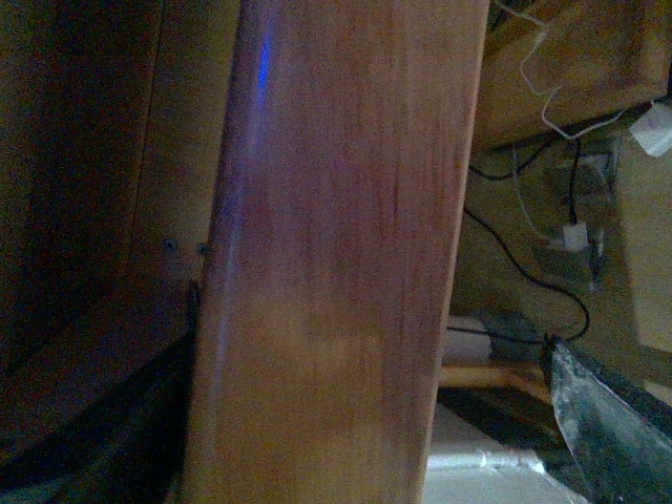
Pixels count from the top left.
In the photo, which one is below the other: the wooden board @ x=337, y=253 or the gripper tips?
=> the gripper tips
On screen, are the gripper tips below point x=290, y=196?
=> yes
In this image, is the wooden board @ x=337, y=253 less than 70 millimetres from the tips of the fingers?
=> yes
